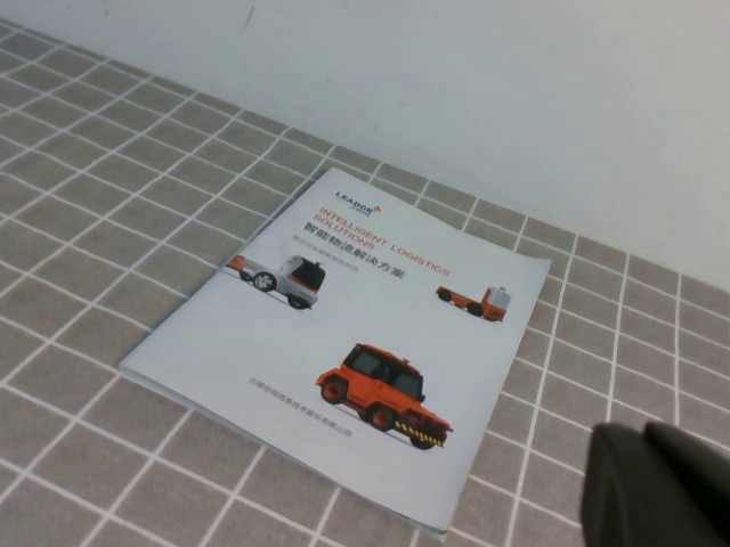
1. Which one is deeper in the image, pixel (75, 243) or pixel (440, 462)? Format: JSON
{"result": "pixel (75, 243)"}
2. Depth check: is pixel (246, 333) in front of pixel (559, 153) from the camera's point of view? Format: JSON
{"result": true}
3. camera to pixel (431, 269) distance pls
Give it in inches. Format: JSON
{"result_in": 22.4}
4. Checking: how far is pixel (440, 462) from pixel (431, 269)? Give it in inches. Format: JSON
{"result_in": 7.5}
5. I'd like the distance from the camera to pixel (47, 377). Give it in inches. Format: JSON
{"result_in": 15.9}
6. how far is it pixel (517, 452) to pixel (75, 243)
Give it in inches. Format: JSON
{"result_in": 13.2}
